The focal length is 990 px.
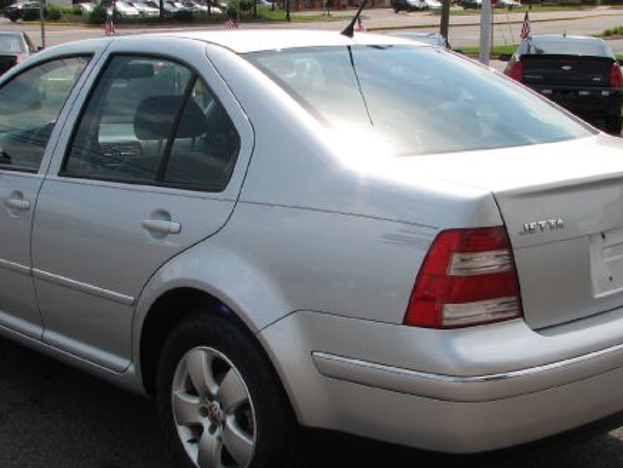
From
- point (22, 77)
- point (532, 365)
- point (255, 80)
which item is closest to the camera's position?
point (532, 365)

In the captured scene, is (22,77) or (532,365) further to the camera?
(22,77)

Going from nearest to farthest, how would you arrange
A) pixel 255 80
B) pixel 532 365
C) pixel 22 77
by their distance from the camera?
pixel 532 365 → pixel 255 80 → pixel 22 77

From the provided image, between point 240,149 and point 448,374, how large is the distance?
1119mm

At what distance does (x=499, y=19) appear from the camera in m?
73.8

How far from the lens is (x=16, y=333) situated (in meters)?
4.37

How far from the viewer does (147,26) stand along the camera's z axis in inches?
2539

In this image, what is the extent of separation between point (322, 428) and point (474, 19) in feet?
246

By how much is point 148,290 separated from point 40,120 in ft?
4.24

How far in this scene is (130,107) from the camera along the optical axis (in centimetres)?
401

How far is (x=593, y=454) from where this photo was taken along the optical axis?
405cm

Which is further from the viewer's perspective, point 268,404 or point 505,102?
point 505,102

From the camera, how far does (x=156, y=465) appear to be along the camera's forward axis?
12.9 ft

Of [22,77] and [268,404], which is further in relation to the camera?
[22,77]

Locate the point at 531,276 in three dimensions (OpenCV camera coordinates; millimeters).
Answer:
(661, 127, 2990)

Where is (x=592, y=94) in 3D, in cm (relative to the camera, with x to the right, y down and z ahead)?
(402, -199, 1421)

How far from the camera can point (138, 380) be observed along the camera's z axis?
3.79 metres

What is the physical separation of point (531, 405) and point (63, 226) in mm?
2015

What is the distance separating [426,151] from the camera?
133 inches

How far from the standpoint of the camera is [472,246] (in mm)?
2896

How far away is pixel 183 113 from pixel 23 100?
1.27m

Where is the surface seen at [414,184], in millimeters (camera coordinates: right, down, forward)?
(312, -150, 3013)

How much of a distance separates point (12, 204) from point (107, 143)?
1.86ft
